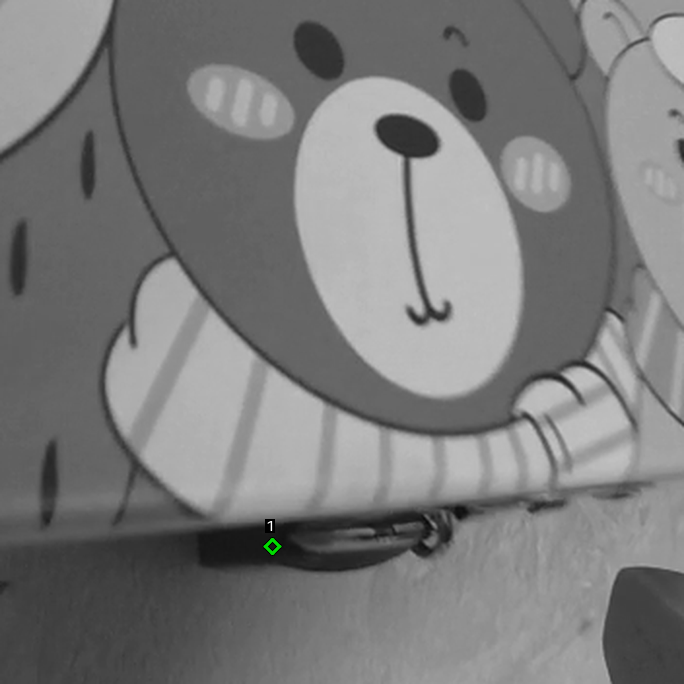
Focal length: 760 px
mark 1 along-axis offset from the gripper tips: 30 mm
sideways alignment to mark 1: 8 mm to the left
